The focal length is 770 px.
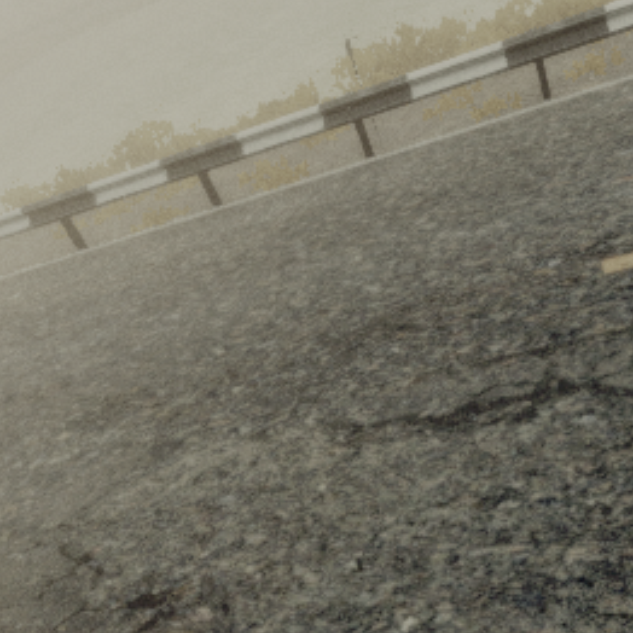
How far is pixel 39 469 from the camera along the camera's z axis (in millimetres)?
5770

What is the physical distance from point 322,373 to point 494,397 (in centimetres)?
133

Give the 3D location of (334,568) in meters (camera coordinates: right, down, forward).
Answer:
(0.09, 1.32, 3.97)

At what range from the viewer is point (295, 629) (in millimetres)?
3762

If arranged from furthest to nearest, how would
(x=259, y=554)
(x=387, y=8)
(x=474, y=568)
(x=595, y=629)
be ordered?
(x=387, y=8) > (x=259, y=554) > (x=474, y=568) > (x=595, y=629)

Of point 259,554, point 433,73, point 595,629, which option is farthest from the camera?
point 433,73

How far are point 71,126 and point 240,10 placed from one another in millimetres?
9277

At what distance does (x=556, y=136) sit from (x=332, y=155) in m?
3.31

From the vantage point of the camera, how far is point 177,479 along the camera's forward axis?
505cm

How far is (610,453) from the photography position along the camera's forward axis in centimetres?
392

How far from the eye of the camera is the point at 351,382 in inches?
205

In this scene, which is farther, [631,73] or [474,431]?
[631,73]

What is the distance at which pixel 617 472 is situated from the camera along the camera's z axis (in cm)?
381

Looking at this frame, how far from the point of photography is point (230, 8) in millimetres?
29021

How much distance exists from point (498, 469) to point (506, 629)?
36.9 inches

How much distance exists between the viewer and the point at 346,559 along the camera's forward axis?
3995mm

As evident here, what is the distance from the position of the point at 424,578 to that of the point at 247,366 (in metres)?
2.56

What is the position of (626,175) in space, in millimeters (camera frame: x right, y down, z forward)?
(2435, -1097, 6155)

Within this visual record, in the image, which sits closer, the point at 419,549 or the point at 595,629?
the point at 595,629

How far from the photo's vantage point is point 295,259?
7.14 metres

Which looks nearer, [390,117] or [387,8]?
[390,117]

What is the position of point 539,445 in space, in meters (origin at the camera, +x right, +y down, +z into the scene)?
(1.20, 0.70, 4.13)
